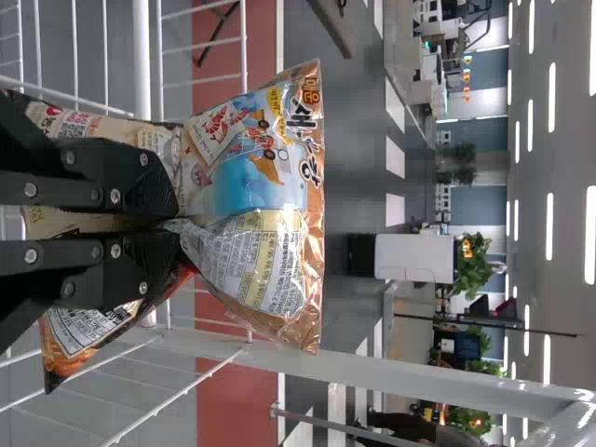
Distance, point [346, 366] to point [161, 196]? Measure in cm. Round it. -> 16 cm
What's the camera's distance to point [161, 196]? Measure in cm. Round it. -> Roughly 16 cm from the viewpoint.
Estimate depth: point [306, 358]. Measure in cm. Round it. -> 24 cm.
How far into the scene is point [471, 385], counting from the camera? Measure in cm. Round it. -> Around 20 cm.
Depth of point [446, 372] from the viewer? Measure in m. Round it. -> It's roughly 0.22 m from the lens.
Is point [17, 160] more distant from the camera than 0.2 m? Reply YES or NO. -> NO.
